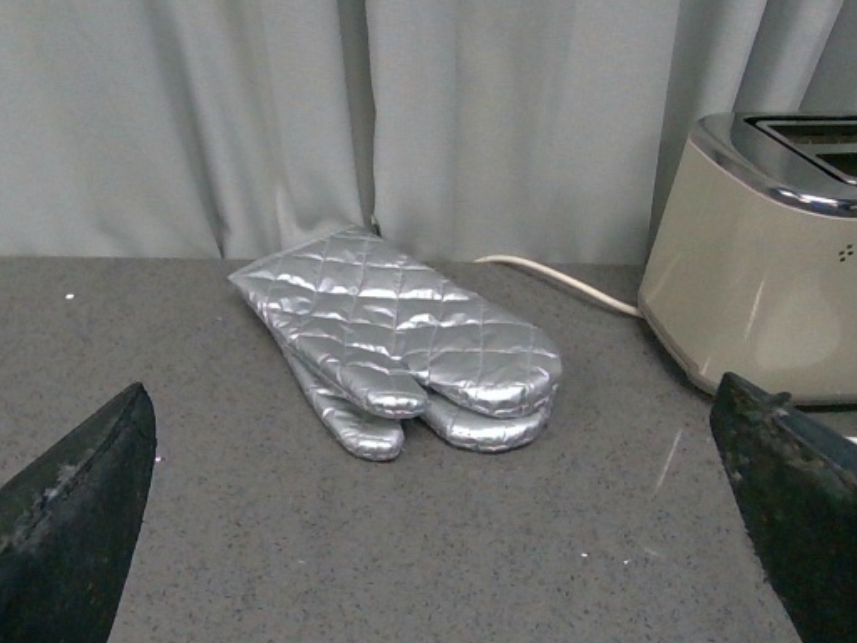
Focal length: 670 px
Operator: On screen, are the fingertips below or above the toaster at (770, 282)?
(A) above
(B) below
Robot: B
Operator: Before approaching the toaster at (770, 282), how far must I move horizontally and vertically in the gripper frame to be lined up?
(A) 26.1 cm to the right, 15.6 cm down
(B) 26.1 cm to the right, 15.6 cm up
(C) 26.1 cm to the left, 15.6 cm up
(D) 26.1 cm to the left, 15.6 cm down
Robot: A
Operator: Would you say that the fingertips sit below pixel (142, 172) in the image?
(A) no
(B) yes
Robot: B
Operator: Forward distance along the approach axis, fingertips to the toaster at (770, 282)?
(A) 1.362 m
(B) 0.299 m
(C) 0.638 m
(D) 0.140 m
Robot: B
